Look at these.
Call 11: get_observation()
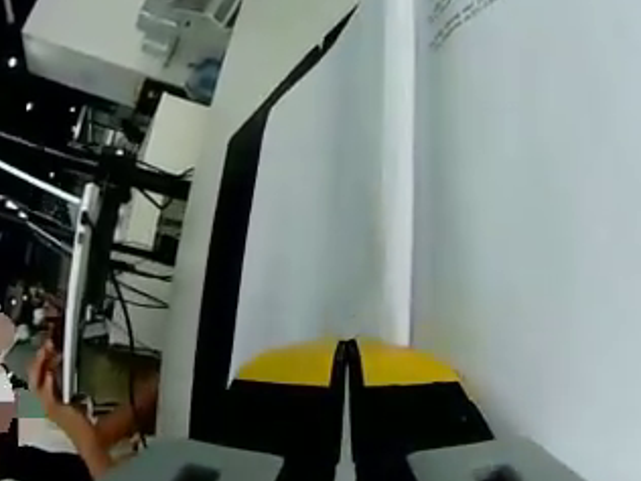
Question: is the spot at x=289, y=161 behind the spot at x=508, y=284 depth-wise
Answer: yep

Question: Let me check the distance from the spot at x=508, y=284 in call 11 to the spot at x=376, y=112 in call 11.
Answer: About 9.5 cm.

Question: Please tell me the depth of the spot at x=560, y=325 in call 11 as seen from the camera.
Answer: Looks like 7.8 cm.

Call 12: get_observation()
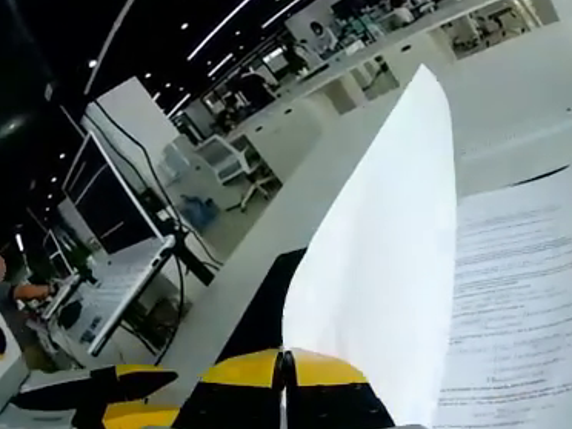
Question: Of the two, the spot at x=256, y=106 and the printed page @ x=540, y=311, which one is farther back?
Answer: The farther one is the spot at x=256, y=106.

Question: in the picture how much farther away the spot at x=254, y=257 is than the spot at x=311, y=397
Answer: Depth difference is 53.6 cm.

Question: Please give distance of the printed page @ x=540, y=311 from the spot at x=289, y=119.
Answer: ~264.3 cm

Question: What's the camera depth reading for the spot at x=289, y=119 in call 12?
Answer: Close to 266.8 cm.

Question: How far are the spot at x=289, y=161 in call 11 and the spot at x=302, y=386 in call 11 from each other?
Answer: Roughly 18.3 cm.

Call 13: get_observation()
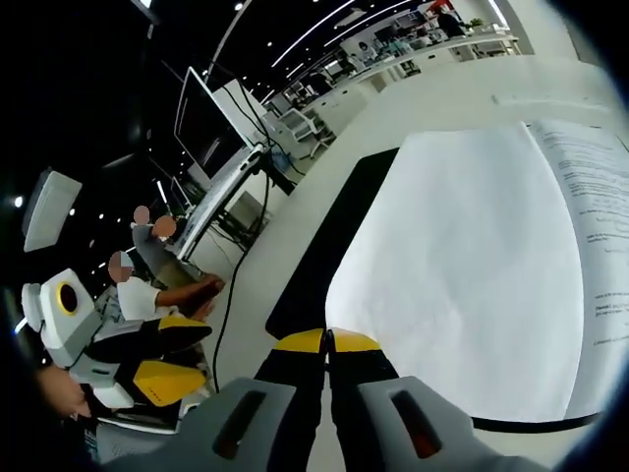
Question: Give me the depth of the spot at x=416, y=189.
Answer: 20.4 cm or so.

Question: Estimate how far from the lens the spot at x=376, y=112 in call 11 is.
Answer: Maybe 16.1 cm.

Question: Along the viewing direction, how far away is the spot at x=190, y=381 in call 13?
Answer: Looks like 8.5 cm.

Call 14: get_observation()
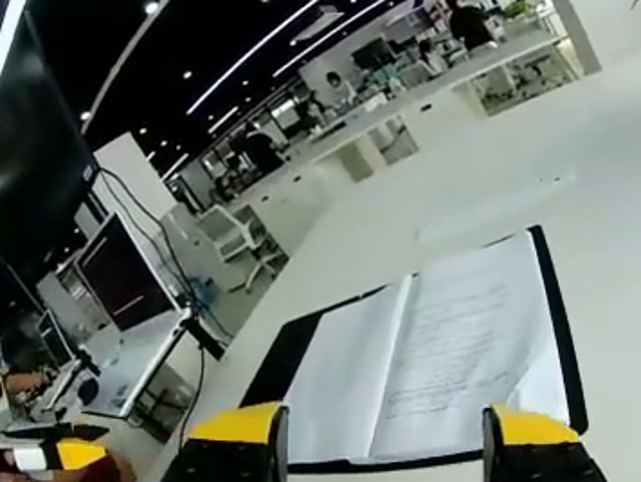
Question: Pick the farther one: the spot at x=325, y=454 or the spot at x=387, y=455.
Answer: the spot at x=325, y=454

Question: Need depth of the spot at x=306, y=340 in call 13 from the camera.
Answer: The depth is 9.3 cm.

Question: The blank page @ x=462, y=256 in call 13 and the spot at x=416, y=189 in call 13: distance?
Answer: Estimated: 10.0 cm.

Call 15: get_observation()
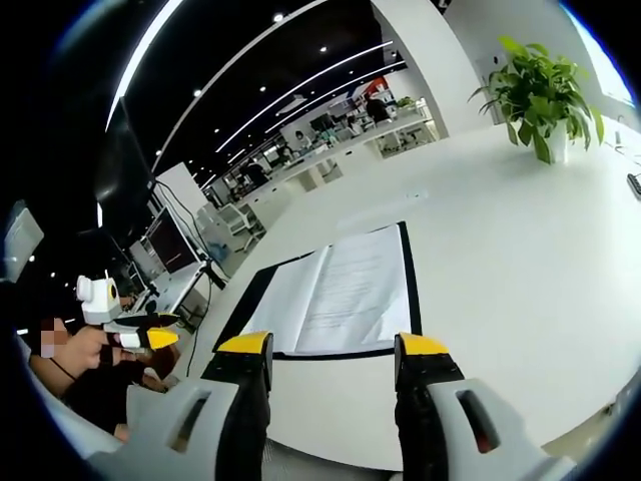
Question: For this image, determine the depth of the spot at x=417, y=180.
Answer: That's 62.3 cm.

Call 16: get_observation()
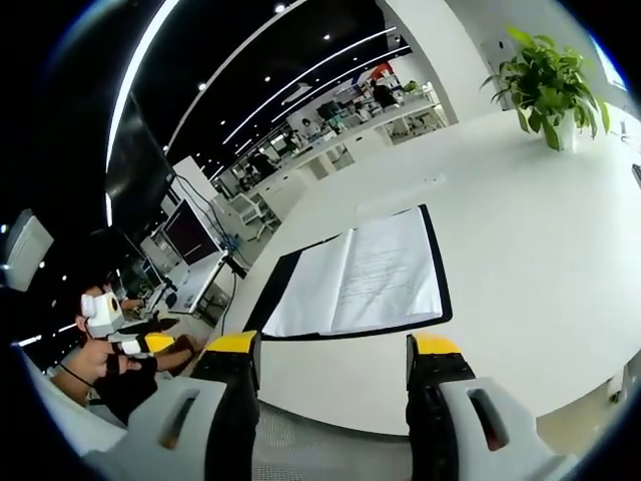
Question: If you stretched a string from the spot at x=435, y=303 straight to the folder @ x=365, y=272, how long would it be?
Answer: It comes to 16.2 cm.

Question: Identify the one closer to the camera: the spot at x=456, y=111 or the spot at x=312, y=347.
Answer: The spot at x=312, y=347, it seems.

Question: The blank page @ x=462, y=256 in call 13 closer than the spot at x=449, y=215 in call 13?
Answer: yep

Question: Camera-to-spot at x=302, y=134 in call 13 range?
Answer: 290.1 cm, roughly.

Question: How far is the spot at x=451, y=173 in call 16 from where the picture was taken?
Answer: It's 51.4 cm away.

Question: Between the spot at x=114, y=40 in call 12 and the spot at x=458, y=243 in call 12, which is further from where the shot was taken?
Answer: The spot at x=114, y=40 in call 12 is further.

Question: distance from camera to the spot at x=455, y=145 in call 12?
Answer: It's 47.3 cm away.

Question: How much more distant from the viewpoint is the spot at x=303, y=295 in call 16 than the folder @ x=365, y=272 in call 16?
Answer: By about 6.7 cm.

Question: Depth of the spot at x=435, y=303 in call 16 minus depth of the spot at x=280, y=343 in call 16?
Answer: -12.6 cm.

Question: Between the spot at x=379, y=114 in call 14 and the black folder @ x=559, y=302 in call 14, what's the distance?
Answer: ~287.7 cm

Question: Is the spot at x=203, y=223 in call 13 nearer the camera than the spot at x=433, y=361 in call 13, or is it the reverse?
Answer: The spot at x=433, y=361 in call 13, I think.

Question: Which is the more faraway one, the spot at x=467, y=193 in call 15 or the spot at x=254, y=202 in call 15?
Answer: The spot at x=254, y=202 in call 15 is the farther one.

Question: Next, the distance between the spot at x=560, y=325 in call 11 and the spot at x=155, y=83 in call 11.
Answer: My estimate is 458.3 cm.

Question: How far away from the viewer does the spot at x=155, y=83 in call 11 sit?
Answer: About 399.3 cm.

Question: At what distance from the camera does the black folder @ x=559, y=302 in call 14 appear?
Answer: 32.6 cm from the camera.

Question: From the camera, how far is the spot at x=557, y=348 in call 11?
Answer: Somewhere near 7.8 cm.

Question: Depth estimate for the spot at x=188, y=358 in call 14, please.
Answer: About 202.4 cm from the camera.

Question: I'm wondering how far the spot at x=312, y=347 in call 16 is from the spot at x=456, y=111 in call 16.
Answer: Just about 292.4 cm.

